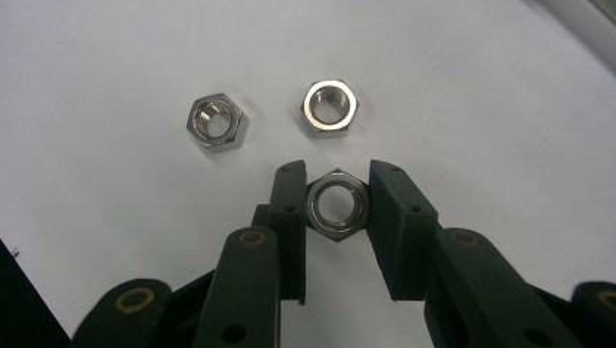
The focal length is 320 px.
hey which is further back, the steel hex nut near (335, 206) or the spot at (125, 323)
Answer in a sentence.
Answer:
Comparing the spot at (125, 323) and the steel hex nut near (335, 206), the more distant object is the steel hex nut near (335, 206).
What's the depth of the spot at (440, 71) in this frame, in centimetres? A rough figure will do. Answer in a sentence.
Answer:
The camera sees the spot at (440, 71) at a depth of 13 cm.
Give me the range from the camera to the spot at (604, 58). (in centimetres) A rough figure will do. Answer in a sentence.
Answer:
Measured from the camera, the spot at (604, 58) is 13 cm away.
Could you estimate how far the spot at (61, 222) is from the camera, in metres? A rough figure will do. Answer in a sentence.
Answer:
From where the picture was taken, the spot at (61, 222) is about 0.14 m away.
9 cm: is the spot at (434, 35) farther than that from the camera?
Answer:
Yes.
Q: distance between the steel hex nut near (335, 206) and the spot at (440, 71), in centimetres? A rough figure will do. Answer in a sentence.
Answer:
A straight line from the steel hex nut near (335, 206) to the spot at (440, 71) would be 7 cm long.
